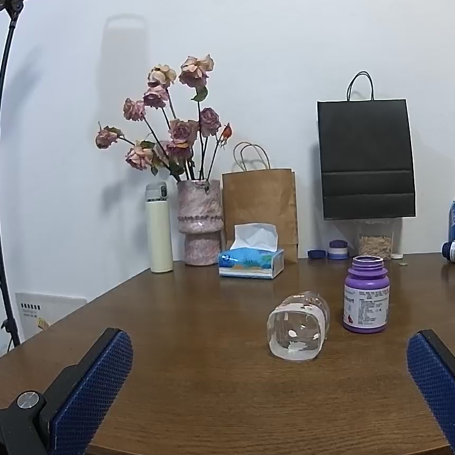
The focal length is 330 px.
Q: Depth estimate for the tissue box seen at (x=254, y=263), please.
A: 72.8 cm
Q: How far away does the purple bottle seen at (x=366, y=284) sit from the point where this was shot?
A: 40.6 cm
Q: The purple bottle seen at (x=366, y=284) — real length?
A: 10.5 cm
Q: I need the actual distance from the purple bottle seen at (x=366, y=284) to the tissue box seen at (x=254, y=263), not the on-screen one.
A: 35.9 cm
